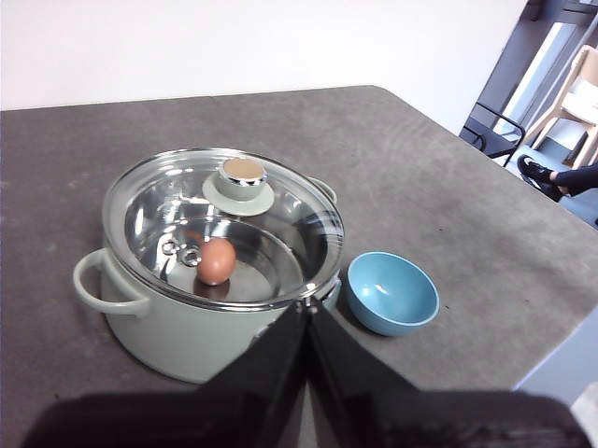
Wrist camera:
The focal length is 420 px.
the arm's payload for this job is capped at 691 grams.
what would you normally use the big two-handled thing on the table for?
it's a pot for cooking food like soups or stews.

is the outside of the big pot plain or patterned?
plain, no pattern

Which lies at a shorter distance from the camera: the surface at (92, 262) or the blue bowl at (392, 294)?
Weighing the surface at (92, 262) against the blue bowl at (392, 294) for camera distance, the nearer is the surface at (92, 262).

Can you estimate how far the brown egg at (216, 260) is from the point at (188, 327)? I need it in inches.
Measured point to point, the point at (188, 327) and the brown egg at (216, 260) are 5 inches apart.

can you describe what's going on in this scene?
a pale pot with a see-through lid sits on a dark grey table, with a brown egg-shaped object visible through the lid and a small blue bowl beside it. dark gripper fingers reach in from the bottom edge. in the background on the right there's part of a chair and someone's foot in a dark shoe.

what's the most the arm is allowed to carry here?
it can carry up to 691 grams.

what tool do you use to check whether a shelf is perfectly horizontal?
a spirit level

